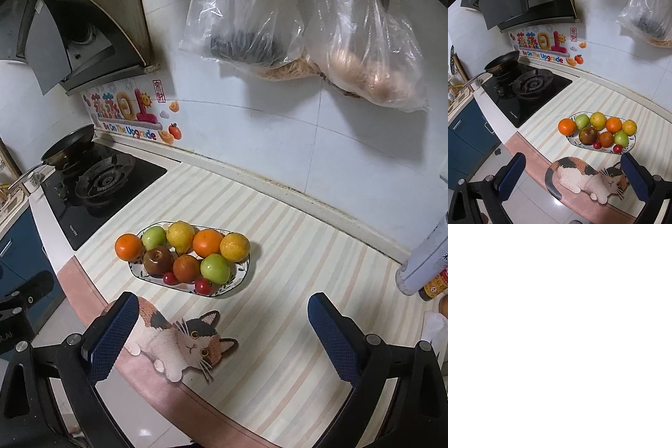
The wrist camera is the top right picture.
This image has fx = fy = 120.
the dark red apple at x=588, y=135 measured width (cm) = 6.5
the dark red apple at x=588, y=135/the gas hob at x=534, y=89 closer to camera = dark red apple
Distance (the gas hob at x=534, y=89, the frying pan at x=503, y=63) (cm) = 34.0
more distant: the oval patterned plate at x=631, y=145 or the frying pan at x=503, y=63 = frying pan
